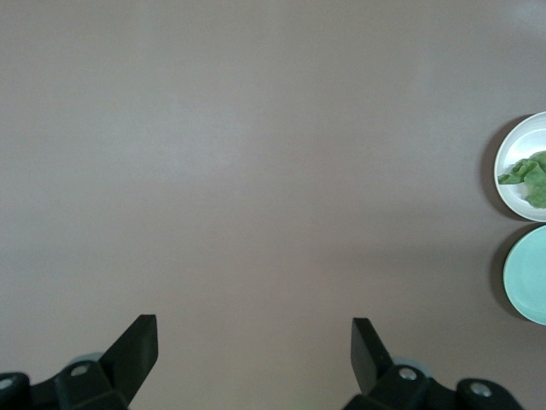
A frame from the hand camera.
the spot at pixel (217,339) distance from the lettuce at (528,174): 67.5cm
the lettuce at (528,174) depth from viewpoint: 59.7cm
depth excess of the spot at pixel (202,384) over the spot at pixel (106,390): 60.5cm
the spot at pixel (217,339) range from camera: 68.4cm
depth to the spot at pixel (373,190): 63.0cm
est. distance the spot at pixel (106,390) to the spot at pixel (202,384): 69.4cm
